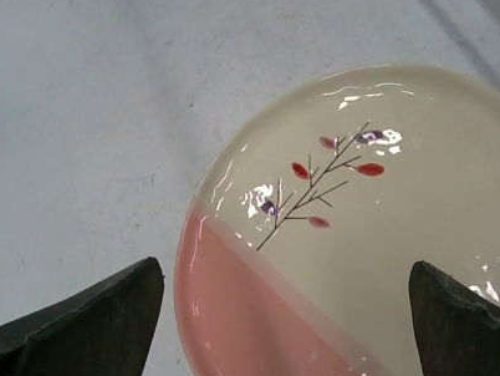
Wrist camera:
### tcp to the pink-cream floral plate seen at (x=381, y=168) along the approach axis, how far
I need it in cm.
10.7

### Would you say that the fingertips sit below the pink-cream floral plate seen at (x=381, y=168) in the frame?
yes

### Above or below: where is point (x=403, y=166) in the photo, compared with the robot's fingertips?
above

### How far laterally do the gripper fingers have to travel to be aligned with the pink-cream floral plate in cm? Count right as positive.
4.7

